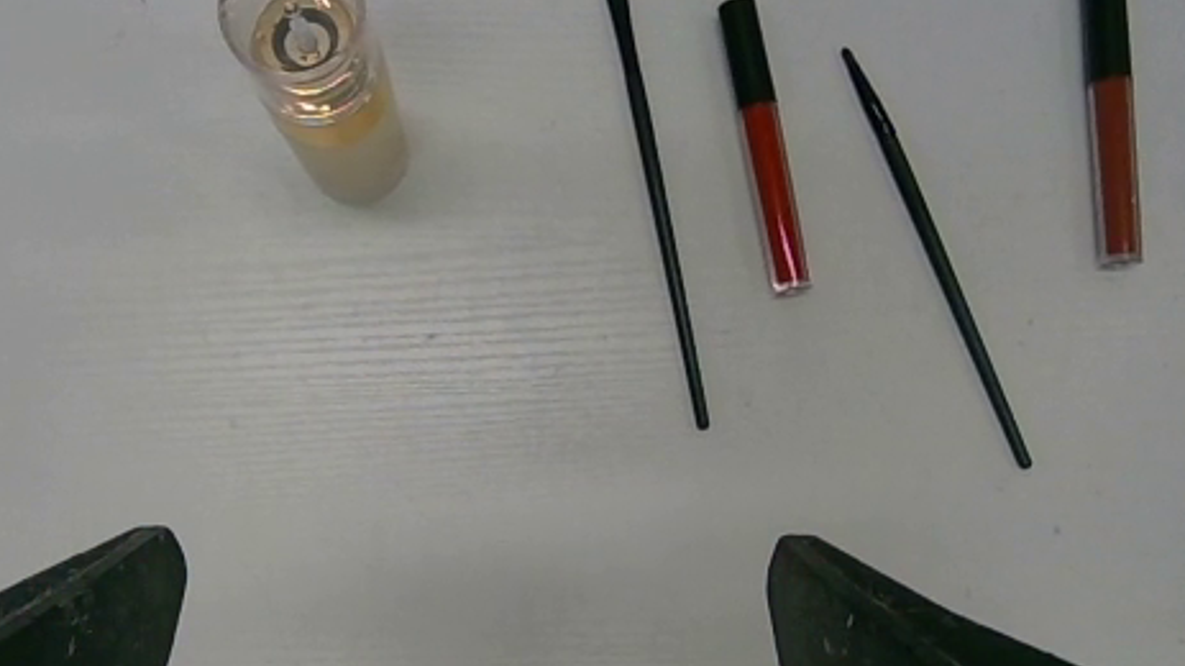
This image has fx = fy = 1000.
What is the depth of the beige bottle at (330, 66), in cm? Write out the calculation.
Real span ≈ 3.2 cm
Edges: (265, 99), (377, 43)
Span in the image = √((377 - 265)² + (99 - 43)²) = 125 px
Distance = focal length · real span / span in the image = 1000 · 3.2 / 125 = 25.6 cm
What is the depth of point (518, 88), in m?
0.350
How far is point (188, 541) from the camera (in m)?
0.343
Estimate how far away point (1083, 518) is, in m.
0.350
